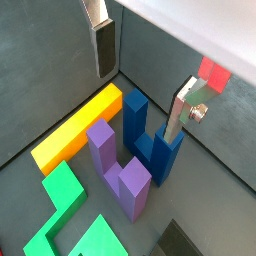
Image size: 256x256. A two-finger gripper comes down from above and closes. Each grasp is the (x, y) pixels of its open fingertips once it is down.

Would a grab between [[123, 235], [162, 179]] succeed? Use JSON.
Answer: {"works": false, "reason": "off_balance"}

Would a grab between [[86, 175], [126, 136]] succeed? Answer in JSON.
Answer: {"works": true}

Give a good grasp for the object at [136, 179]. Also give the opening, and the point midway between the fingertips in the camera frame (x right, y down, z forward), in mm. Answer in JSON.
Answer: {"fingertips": [[91, 178], [130, 144]], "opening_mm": 72, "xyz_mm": [-20, 35, 238]}

